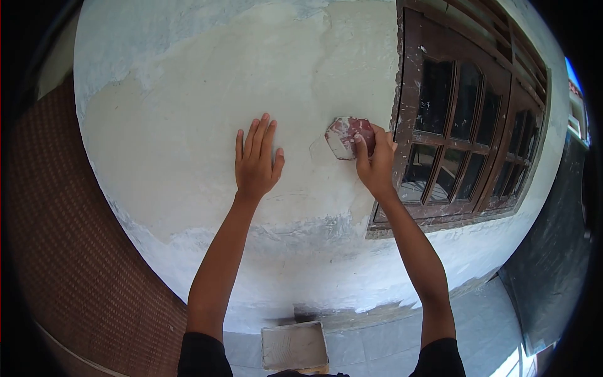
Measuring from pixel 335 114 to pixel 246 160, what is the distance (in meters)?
0.197

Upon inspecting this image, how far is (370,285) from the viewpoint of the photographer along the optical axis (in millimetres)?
756

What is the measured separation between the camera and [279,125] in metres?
0.358

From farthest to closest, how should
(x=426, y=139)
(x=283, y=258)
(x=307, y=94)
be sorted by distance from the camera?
(x=283, y=258) → (x=426, y=139) → (x=307, y=94)

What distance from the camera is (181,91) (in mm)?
293

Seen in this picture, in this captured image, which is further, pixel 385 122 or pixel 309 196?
pixel 309 196

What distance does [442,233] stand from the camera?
571 millimetres

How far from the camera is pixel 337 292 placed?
2.543 ft

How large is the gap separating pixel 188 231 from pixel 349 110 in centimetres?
55.4

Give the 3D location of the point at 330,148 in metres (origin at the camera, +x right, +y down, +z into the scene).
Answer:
(0.061, -0.092, 0.390)

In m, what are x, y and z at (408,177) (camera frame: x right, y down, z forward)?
(2.225, -0.327, 3.569)

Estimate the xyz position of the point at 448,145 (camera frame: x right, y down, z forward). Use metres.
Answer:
(0.429, -0.138, 0.427)

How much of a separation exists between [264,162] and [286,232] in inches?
9.16

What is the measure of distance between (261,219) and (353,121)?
0.325 metres

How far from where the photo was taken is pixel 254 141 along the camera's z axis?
0.347 m

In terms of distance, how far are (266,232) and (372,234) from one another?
323 millimetres

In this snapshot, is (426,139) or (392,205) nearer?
(392,205)

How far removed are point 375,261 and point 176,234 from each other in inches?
27.44

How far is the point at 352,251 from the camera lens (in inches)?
22.87

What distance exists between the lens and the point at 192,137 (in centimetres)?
36.0

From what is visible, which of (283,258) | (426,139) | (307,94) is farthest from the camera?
(283,258)

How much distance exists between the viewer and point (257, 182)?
377 millimetres

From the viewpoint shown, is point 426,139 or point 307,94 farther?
point 426,139
